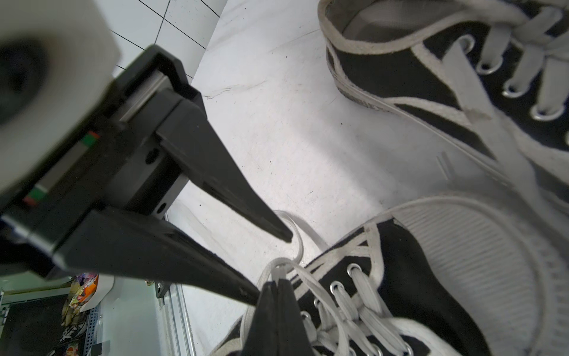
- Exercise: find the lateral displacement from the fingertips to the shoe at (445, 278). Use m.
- Right: 0.090 m.
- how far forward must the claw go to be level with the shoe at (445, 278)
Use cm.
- 1.1 cm.
